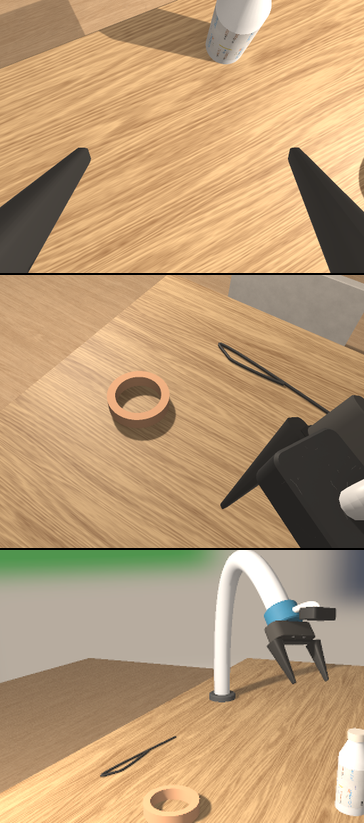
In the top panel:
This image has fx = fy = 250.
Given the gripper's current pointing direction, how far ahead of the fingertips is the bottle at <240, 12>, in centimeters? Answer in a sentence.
Along the tool axis, the bottle at <240, 12> sits beyond the tool tip by 14.3 cm.
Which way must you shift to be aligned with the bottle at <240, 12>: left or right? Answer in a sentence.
Relative to the end effector, the bottle at <240, 12> falls on the right.
